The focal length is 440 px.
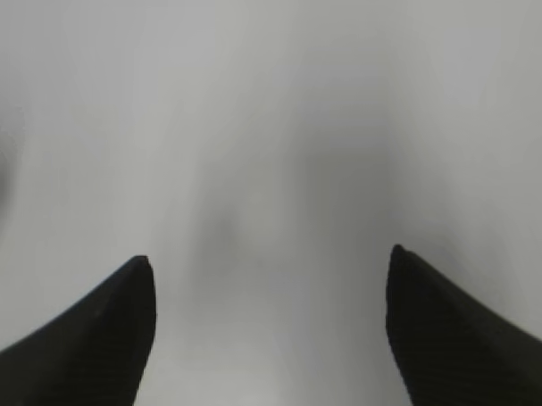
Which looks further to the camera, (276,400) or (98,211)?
(98,211)

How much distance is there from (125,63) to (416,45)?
14.7cm

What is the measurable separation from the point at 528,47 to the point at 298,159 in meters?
0.122

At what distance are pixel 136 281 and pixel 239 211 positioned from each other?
0.098 metres

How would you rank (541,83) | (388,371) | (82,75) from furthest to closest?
(82,75), (541,83), (388,371)

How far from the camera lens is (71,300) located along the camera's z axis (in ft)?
0.650

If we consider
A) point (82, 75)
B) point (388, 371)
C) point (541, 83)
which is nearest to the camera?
point (388, 371)

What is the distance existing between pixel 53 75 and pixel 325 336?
187 millimetres

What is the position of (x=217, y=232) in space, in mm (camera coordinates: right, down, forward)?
(-24, 13, 199)

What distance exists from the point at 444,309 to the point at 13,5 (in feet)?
0.878

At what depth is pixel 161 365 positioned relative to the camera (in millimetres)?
188

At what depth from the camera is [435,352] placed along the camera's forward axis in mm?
92

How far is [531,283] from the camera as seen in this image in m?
0.182

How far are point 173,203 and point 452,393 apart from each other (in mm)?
148

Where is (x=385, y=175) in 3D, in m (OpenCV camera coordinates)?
(0.052, -0.013, 0.198)

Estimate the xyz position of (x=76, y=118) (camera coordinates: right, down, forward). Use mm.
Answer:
(-97, -42, 220)

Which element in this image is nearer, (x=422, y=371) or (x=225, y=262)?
(x=422, y=371)

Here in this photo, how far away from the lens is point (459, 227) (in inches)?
7.46

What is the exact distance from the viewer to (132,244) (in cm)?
20.1

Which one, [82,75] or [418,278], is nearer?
[418,278]

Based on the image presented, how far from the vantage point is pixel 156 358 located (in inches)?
7.45

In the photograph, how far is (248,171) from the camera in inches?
8.04

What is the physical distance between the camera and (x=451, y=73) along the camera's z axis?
207 millimetres
